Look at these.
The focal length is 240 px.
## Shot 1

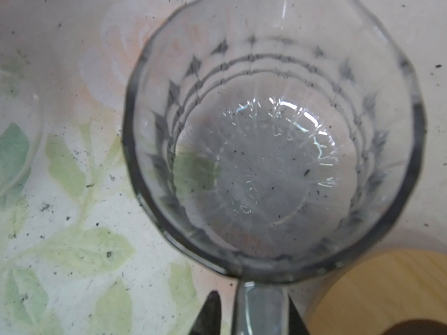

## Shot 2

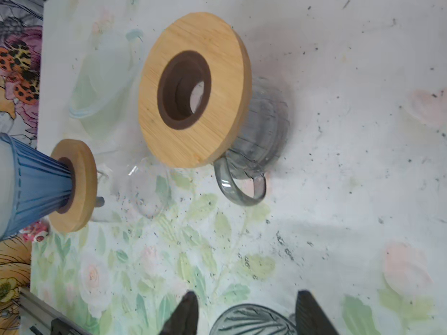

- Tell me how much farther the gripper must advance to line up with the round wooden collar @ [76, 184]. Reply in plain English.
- The approach depth from the fingertips to the round wooden collar @ [76, 184] is about 6.4 in.
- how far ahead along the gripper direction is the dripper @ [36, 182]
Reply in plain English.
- For the fingertips to be even with the dripper @ [36, 182], the arm must advance 5.3 in.
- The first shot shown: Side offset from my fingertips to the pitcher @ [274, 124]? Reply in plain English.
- The side offset from the fingertips to the pitcher @ [274, 124] works out to 0.8 in right.
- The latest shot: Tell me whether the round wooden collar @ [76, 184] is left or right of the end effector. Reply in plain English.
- The round wooden collar @ [76, 184] is positioned to the gripper's left.
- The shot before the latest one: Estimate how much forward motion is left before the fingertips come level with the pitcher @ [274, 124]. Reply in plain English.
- Only counting the approach direction, the pitcher @ [274, 124] is forward of the fingertip plane by 3.6 in.
